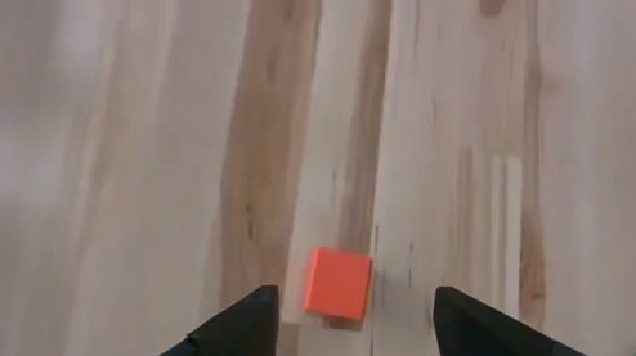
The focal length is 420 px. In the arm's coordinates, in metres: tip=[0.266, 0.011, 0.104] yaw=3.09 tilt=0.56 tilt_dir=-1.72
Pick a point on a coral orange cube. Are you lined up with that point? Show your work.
Coral orange cube: pixel (336, 282)
Where the gripper would land: (336, 315)
Error right in the image: about 0.000 m
Error up in the image: about 0.016 m
Image right, in the arm's axes = (cos(yaw), sin(yaw)) = (cos(3.09), sin(3.09)) = (-0.999, 0.052)
Image up, in the arm's axes = (-sin(yaw), cos(yaw)) = (-0.052, -0.999)
Move = error right * image right + error up * image up = 0.000 * (-0.999, 0.052) + 0.016 * (-0.052, -0.999) = (-0.001, -0.016) m
Goal = tip + move = (0.266, 0.011) + (-0.001, -0.016) = (0.265, -0.005) m
Length of the move = sqrt((-0.001)^2 + (-0.016)^2) = 0.016 m
Lined up (within 0.02 m)? 0.016 < 0.02, so yes
